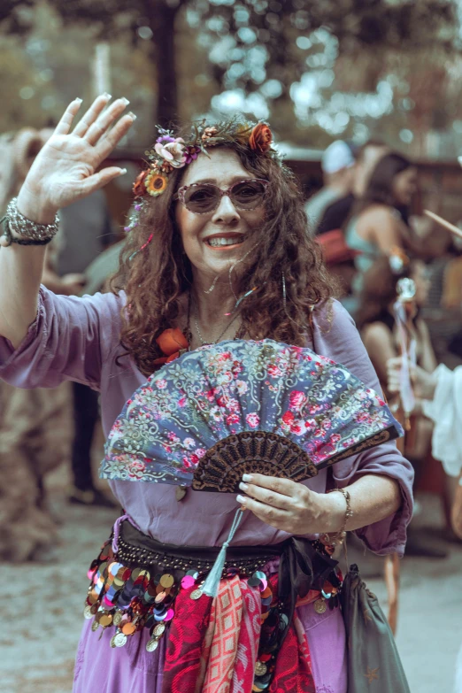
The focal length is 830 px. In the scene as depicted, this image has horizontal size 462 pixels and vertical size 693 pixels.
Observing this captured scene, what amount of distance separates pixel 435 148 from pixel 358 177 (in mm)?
21160

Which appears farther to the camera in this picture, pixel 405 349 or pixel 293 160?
pixel 293 160

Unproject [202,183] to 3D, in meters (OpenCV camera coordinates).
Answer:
(-0.07, -0.42, 2.14)

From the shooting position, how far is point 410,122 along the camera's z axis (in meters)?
18.5

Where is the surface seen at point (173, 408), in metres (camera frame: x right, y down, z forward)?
(-0.13, 0.14, 1.93)

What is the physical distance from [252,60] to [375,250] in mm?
1965

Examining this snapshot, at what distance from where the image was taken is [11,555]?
5590 millimetres

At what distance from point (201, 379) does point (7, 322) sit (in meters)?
0.50

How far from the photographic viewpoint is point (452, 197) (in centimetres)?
779

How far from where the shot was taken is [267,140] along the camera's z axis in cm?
221

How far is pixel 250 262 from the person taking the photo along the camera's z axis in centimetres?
215

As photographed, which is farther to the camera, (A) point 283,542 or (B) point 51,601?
(B) point 51,601

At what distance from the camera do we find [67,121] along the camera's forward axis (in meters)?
2.05

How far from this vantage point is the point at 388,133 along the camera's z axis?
985 inches

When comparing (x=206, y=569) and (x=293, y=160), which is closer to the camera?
(x=206, y=569)

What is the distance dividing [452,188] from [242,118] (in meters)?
5.88

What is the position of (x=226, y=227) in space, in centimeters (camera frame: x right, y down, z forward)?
(-1, -31, 214)

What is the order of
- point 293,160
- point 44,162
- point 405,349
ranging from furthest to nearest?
point 293,160 → point 405,349 → point 44,162

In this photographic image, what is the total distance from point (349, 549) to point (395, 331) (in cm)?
161

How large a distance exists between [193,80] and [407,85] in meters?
6.53

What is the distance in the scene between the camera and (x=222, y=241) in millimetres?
2156

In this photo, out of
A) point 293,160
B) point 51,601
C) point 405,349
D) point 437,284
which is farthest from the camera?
point 437,284

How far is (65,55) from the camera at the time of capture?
2758cm
